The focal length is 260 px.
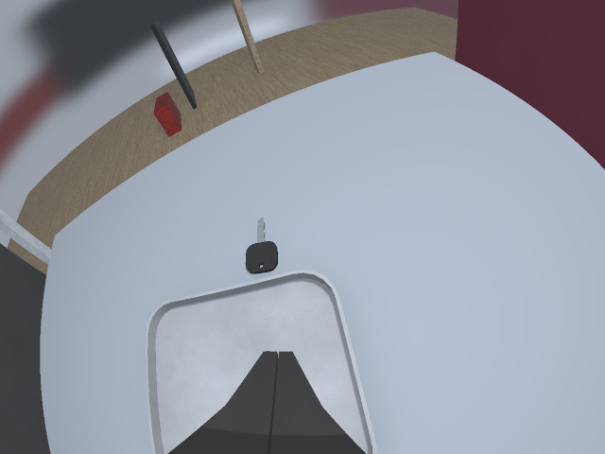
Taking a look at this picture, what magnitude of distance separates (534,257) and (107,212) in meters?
0.508

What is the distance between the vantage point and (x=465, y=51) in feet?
1.265

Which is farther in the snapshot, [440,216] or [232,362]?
[440,216]

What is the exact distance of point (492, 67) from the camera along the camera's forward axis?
34.8cm

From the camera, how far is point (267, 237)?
22.8 cm

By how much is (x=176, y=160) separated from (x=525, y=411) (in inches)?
18.11

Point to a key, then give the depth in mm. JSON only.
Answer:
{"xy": [261, 253], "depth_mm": 217}

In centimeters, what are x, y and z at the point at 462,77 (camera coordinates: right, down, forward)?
(25.6, -24.0, 31.9)

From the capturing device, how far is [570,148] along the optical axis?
0.205 metres

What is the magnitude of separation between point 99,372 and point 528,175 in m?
0.486

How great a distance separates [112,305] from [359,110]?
36.9 cm

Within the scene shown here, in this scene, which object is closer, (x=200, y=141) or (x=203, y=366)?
(x=203, y=366)

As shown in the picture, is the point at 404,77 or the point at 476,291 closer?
the point at 476,291

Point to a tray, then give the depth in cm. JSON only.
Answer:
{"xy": [231, 340], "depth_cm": 18.0}

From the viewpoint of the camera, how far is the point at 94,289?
0.240 metres

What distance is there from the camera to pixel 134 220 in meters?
0.285

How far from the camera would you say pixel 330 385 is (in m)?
0.150

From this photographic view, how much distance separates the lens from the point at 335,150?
0.888 feet

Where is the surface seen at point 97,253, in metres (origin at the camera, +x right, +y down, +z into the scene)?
(-0.268, 0.034, 0.272)
